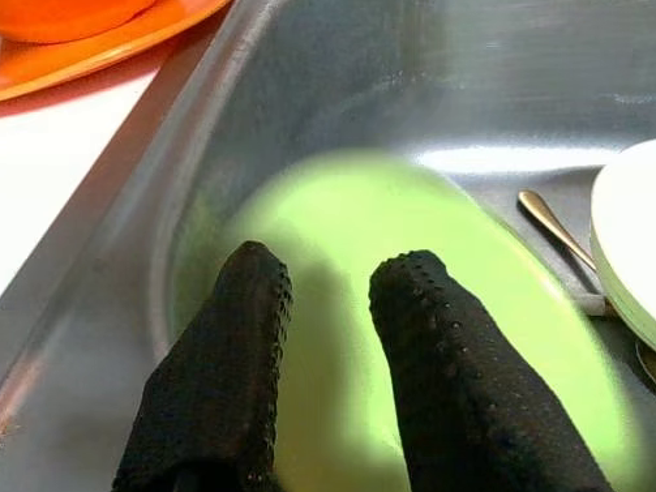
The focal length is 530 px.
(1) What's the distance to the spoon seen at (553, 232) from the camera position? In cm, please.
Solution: roughly 35.5cm
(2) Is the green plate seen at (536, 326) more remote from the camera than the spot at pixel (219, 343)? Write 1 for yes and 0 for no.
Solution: 1
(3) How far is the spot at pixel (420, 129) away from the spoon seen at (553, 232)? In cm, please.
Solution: roughly 11.6cm
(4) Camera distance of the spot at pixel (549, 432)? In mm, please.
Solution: roughly 62mm
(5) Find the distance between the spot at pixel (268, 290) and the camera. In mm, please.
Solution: roughly 87mm
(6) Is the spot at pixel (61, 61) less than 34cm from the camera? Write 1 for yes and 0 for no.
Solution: 1
